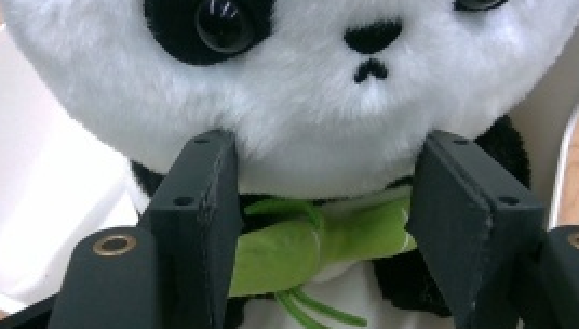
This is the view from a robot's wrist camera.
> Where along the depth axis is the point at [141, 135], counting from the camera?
10.4cm.
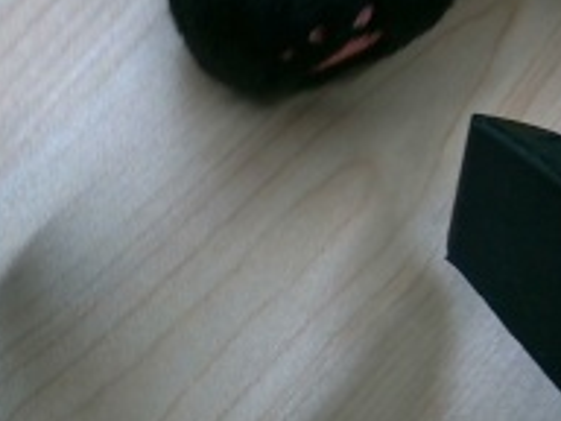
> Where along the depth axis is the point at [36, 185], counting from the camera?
10.8cm.
